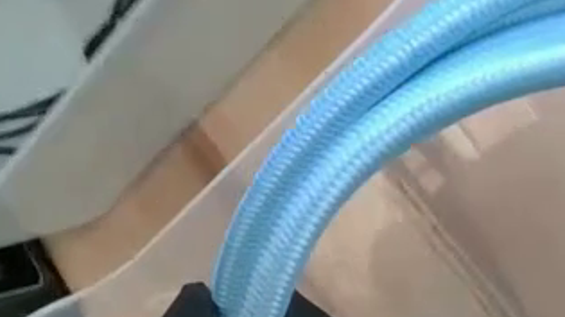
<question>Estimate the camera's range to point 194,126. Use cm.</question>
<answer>22.5 cm.</answer>
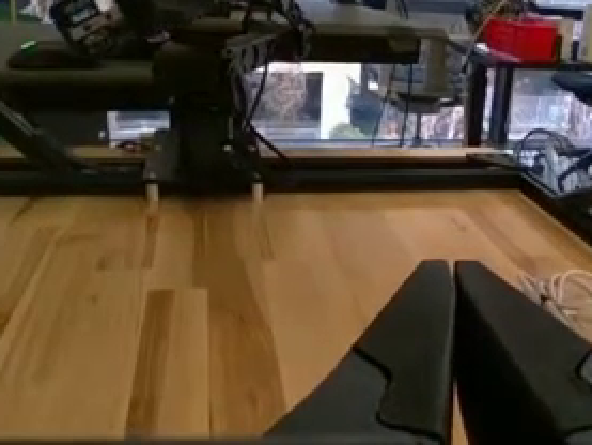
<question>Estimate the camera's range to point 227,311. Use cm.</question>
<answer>53.2 cm.</answer>
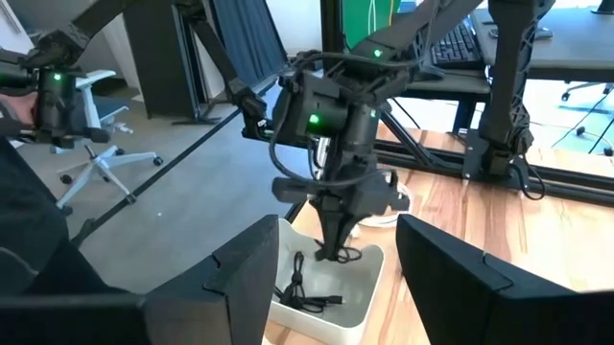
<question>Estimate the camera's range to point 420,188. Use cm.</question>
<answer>68.4 cm.</answer>
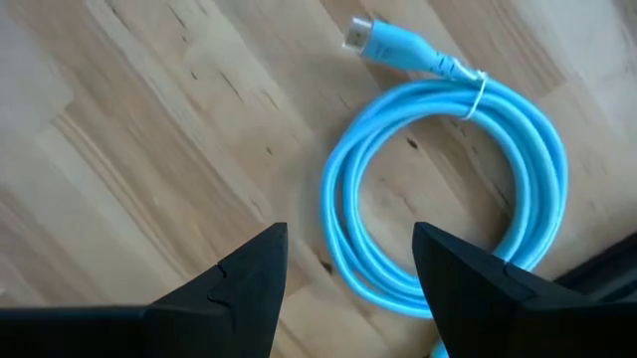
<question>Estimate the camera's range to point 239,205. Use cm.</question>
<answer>19.7 cm.</answer>
